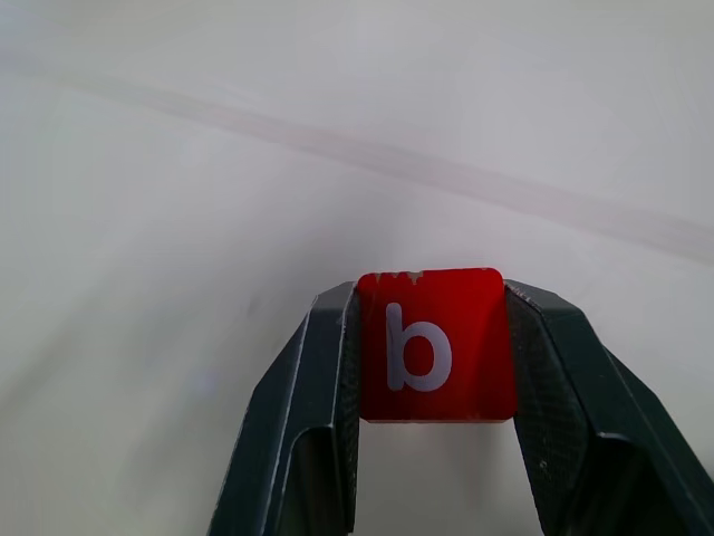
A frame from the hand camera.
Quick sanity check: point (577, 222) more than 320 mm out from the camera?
No
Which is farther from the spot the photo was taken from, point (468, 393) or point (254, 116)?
Point (254, 116)
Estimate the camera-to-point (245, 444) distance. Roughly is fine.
Approx. 60 mm
